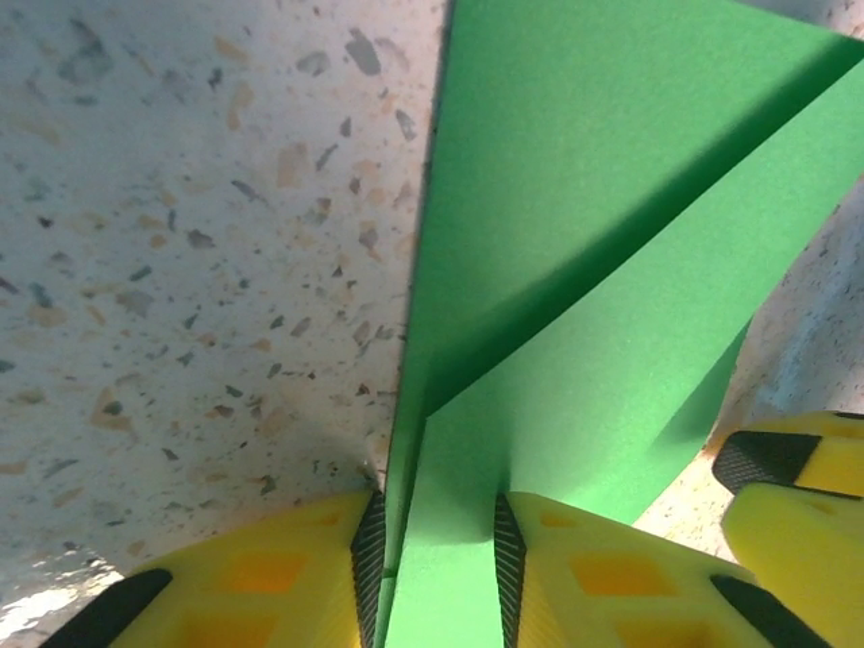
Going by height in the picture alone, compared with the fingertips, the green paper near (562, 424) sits higher.
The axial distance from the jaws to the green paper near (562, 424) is 0.5 in.
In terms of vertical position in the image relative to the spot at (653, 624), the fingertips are further up.
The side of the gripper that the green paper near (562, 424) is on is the right.
